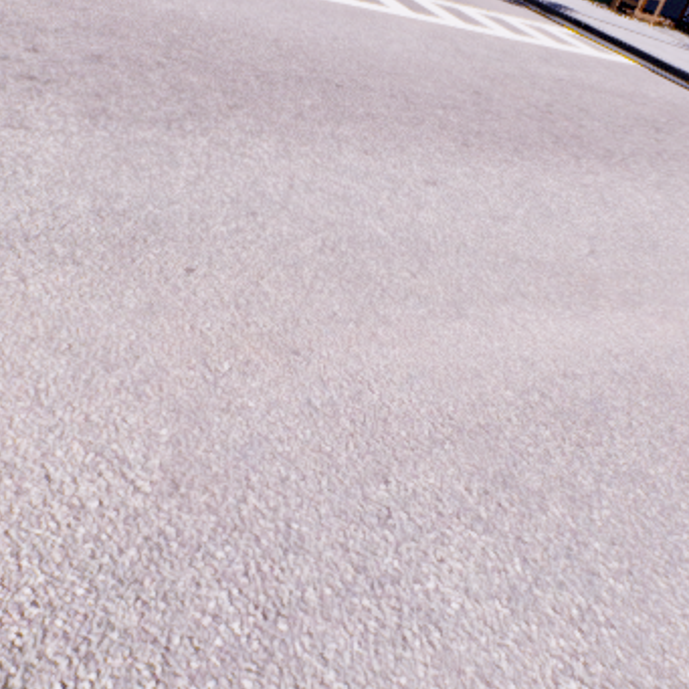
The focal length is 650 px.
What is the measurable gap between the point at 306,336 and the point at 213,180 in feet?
6.38

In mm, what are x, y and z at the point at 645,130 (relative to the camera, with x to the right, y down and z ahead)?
(5010, -3571, 10371)

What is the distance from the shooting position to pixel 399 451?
330 centimetres

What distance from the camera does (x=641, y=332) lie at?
4.92 meters

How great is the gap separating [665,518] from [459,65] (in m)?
9.15

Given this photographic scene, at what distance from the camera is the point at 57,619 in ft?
7.53

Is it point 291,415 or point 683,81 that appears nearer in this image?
point 291,415

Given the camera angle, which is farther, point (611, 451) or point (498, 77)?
point (498, 77)

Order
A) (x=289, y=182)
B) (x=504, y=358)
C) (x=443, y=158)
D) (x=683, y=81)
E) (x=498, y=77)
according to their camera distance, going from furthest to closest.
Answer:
(x=683, y=81)
(x=498, y=77)
(x=443, y=158)
(x=289, y=182)
(x=504, y=358)

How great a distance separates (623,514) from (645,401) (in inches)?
44.5

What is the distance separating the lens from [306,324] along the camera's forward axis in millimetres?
3937

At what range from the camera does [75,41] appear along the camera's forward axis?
6786mm

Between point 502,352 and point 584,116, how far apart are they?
7.48m

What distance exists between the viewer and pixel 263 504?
286 centimetres

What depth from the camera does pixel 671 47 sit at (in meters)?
18.8

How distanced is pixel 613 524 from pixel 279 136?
180 inches

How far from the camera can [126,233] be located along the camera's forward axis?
166 inches

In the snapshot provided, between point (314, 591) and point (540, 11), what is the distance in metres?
20.9

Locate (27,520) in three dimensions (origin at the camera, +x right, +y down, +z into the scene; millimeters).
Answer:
(-1199, 659, 2542)

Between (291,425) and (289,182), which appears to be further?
(289,182)

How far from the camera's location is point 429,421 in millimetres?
3533

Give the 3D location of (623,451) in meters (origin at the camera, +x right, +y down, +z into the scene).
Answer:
(1.63, 0.61, 3.74)

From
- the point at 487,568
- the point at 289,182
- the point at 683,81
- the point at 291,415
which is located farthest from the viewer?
the point at 683,81
